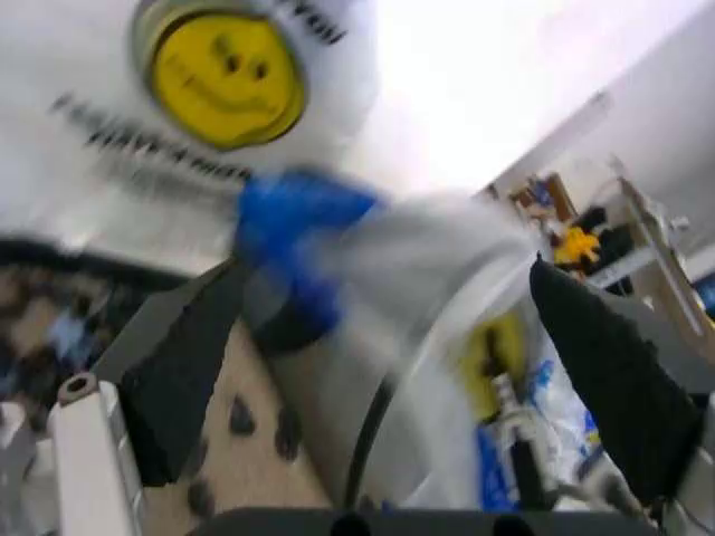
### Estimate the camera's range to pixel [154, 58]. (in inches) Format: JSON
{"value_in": 11.5}

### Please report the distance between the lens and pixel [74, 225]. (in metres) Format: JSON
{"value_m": 0.355}

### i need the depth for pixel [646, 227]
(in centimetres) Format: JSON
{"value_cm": 148.8}

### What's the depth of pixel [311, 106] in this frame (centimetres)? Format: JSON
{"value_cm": 40.2}

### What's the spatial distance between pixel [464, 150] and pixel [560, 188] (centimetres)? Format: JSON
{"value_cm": 449.4}

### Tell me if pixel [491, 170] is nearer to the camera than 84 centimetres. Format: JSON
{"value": true}

